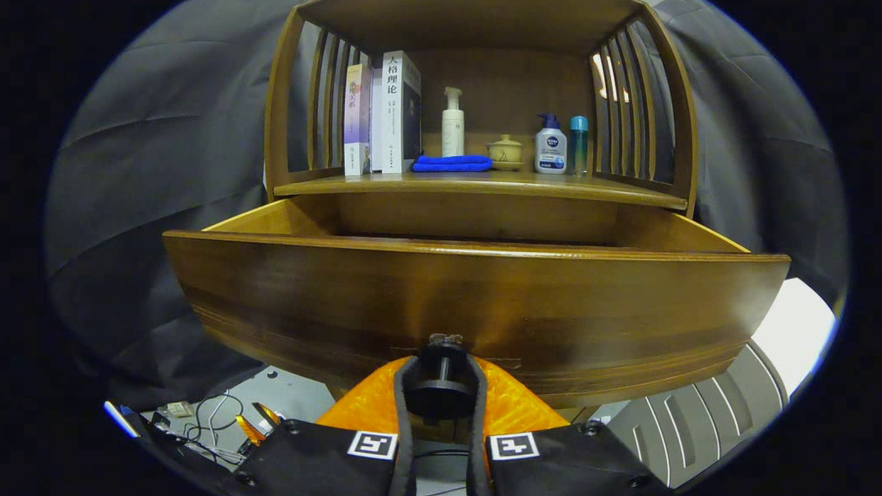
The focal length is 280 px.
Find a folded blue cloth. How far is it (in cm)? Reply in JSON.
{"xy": [452, 163], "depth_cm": 44.4}
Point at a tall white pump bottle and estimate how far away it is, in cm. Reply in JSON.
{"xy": [453, 123], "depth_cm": 46.6}
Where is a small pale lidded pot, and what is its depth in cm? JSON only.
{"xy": [506, 152], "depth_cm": 48.3}
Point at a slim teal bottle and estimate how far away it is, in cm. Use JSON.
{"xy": [578, 143], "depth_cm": 45.7}
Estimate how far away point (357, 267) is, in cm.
13.7
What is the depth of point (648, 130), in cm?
28.5
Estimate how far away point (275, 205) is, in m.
0.295
